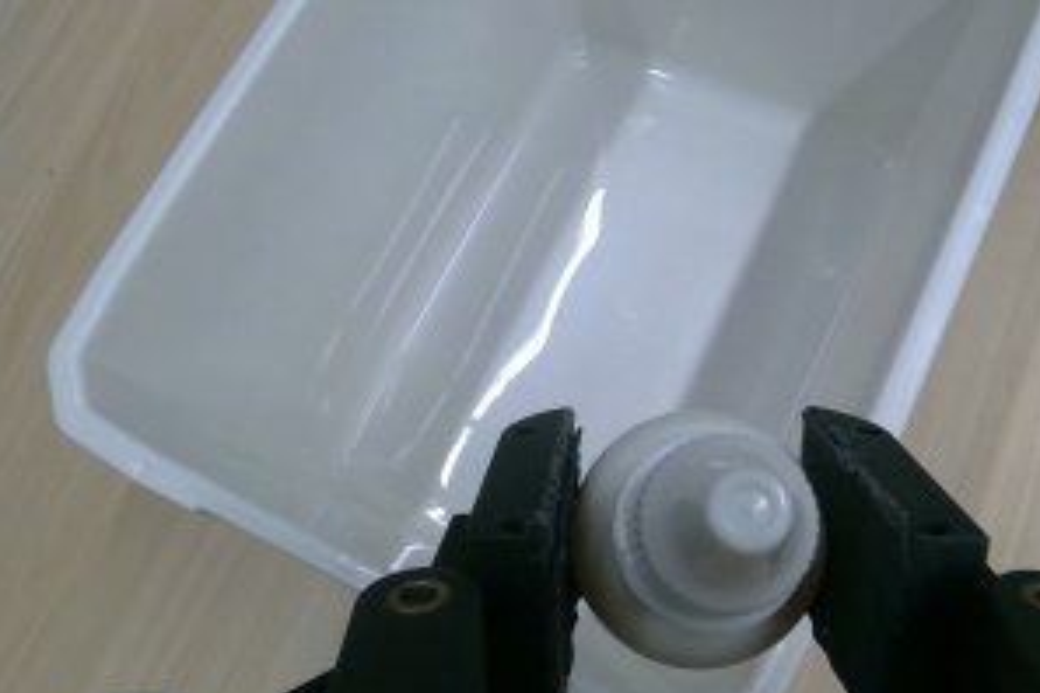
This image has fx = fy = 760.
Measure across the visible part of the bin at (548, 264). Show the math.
Real size: about 20.0 cm
Edge pixels: (85, 292), (957, 292)
Size in pixels = 957 - 85 = 872 px
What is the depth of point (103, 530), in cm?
29.8
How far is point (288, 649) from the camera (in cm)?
28.0
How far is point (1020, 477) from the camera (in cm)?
27.8
